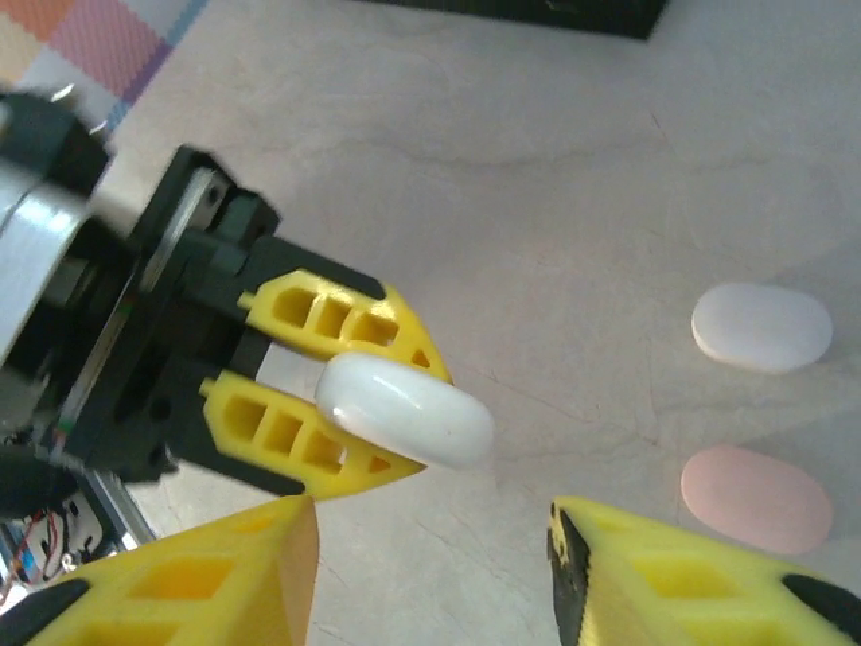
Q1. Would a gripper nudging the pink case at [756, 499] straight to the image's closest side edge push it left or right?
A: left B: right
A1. B

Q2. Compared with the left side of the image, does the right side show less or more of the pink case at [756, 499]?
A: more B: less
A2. A

